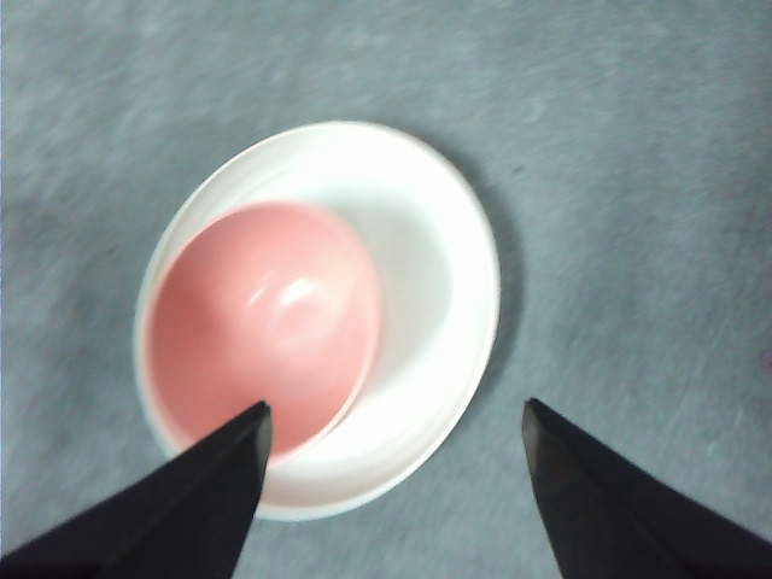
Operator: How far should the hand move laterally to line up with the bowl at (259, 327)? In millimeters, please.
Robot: About 78 millimeters left, I think.
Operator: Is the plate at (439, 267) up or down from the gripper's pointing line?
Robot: It's down in the gripper's frame.
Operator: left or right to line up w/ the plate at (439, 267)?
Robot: Right, that's it.
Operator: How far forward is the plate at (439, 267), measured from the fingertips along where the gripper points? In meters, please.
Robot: Something like 0.166 meters.
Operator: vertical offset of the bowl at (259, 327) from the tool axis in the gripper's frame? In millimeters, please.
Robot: It's 61 millimeters down.
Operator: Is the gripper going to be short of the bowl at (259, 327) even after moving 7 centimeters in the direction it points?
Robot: yes
